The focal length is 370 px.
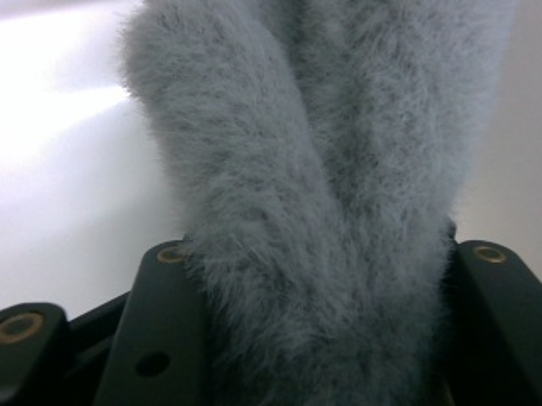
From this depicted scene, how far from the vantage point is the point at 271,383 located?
0.065m

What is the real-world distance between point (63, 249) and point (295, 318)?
107 millimetres

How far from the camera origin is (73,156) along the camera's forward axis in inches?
5.43

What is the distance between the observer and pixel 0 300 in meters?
0.131

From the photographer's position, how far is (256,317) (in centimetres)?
6.5

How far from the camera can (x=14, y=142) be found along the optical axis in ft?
0.435

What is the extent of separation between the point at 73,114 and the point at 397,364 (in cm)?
13.5

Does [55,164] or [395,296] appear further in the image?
[55,164]

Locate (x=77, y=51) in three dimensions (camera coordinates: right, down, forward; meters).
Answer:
(-0.072, -0.057, 0.140)

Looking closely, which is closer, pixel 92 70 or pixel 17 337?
pixel 17 337

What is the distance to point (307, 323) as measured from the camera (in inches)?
2.55

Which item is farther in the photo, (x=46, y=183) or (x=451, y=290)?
(x=46, y=183)

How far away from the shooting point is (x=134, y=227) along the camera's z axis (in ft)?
0.472

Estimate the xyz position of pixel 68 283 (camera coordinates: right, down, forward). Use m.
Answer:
(-0.074, 0.029, 0.137)

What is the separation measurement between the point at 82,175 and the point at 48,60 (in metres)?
0.043

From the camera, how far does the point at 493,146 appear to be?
0.636 feet

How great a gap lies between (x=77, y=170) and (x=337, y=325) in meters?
0.116

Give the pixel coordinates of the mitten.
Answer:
(315, 210)
